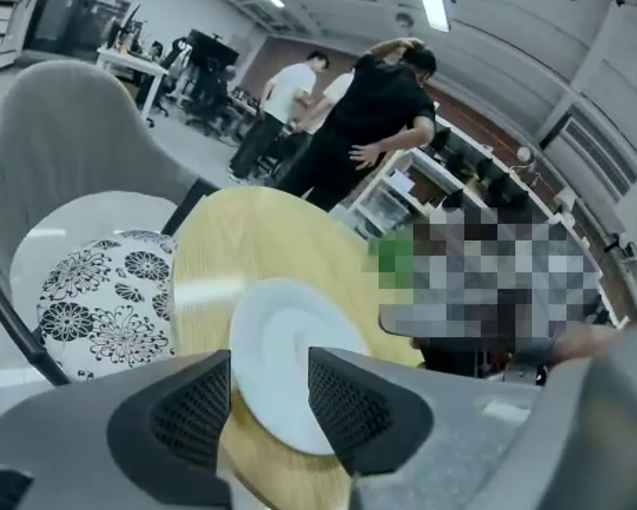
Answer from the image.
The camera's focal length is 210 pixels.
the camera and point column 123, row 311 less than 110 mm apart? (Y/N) N.
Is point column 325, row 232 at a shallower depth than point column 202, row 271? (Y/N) N.
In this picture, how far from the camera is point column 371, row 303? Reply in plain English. 341 mm.
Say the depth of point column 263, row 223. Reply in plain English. 289 mm from the camera.
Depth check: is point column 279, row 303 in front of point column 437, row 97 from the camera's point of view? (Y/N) Y.
